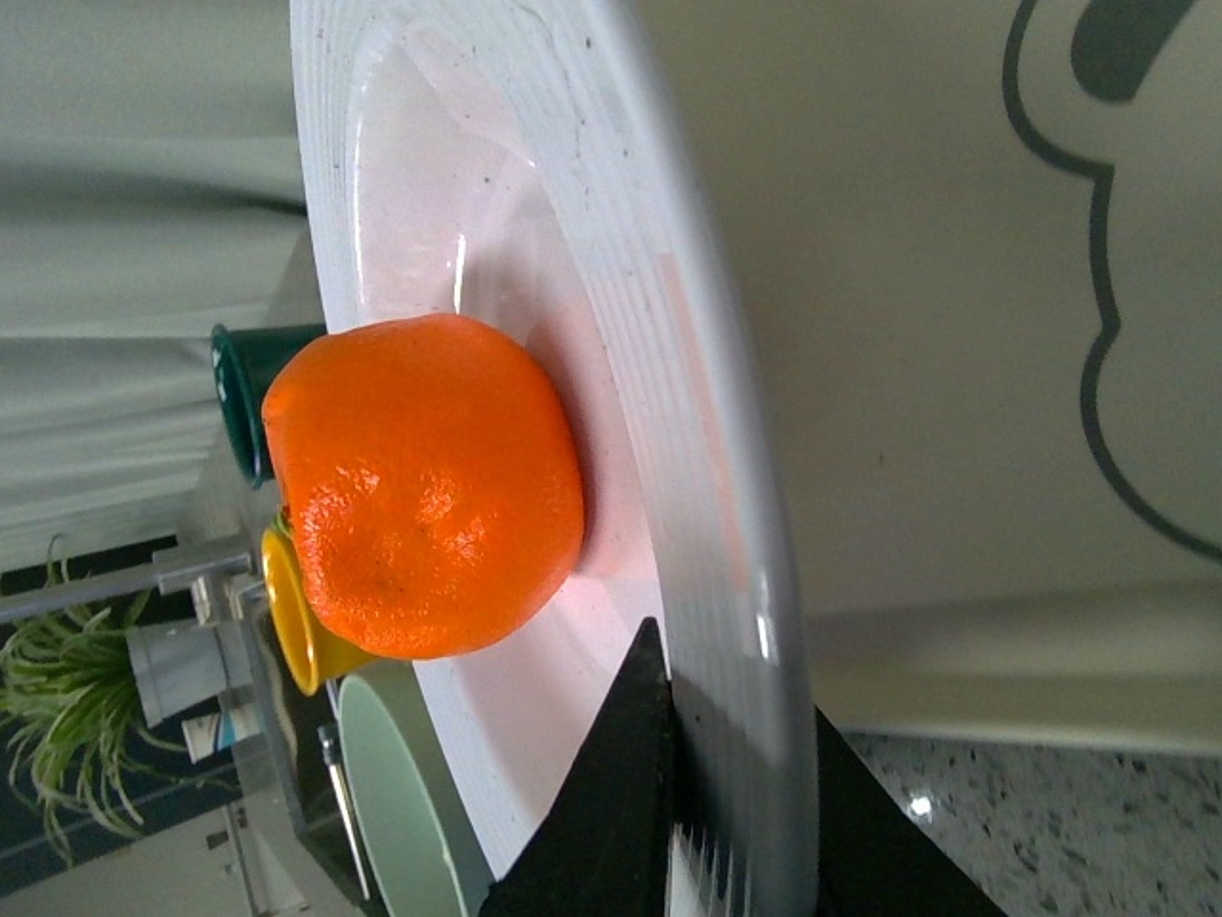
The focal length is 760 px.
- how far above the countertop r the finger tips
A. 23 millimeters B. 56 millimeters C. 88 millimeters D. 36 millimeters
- B
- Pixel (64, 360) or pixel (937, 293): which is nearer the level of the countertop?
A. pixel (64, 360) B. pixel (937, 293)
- B
